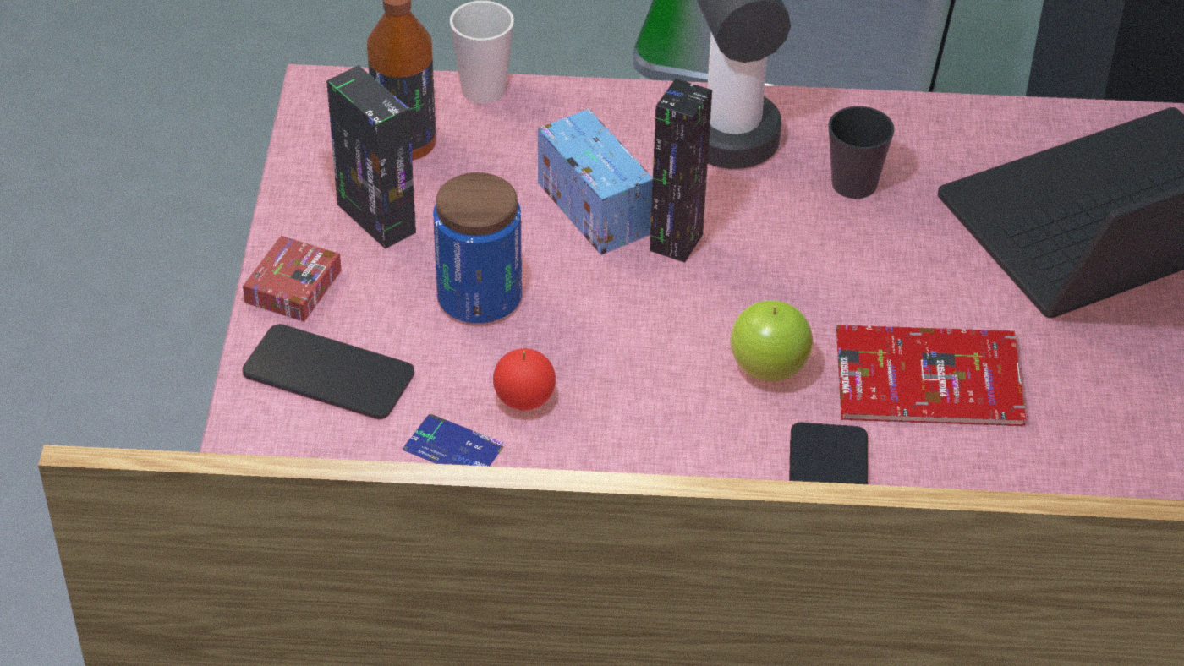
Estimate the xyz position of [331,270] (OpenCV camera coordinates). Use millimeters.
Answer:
(-269, -65, 2420)

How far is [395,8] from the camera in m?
2.444

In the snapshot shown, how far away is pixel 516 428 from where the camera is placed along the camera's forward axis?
229.3 cm

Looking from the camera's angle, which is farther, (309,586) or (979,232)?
(979,232)

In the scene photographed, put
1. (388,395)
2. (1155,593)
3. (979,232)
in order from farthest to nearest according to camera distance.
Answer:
(979,232) > (388,395) > (1155,593)

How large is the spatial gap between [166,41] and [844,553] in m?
2.684

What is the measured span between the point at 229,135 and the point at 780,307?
1.873m

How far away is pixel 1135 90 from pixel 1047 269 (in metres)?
0.833

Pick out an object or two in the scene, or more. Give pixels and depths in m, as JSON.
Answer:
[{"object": "box", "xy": [594, 181], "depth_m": 2.430}]

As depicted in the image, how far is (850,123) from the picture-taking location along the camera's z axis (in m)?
2.530

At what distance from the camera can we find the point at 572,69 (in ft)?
13.492

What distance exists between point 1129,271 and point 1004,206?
178 mm

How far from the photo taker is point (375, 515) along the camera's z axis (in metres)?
1.730

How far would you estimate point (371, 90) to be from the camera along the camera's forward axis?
7.819 feet

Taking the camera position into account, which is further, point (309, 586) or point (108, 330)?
point (108, 330)

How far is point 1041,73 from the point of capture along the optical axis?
3.742m

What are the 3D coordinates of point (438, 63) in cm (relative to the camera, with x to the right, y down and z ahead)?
(-27.0, -47.5, 411.9)

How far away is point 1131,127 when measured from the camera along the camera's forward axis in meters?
2.608
